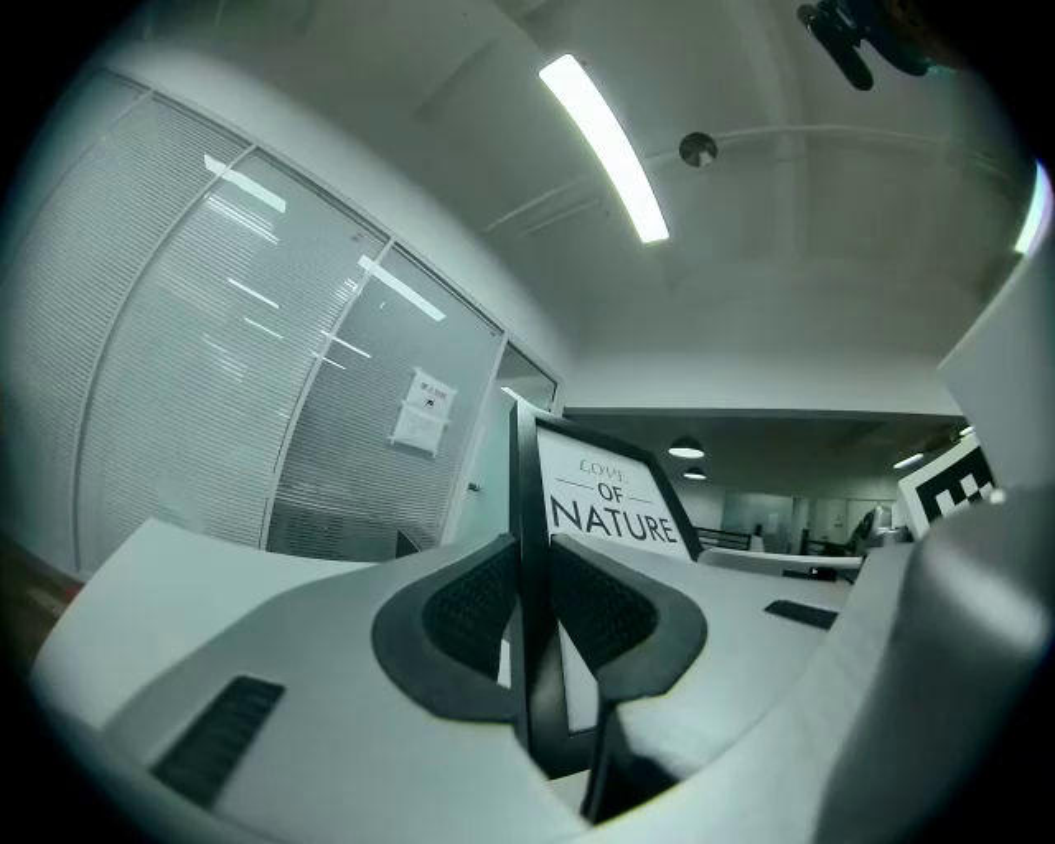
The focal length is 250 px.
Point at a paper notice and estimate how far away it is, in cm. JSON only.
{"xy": [421, 411], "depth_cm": 141.4}
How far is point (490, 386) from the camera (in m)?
1.818
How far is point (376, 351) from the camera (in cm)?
118.6
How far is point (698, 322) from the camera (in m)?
2.009
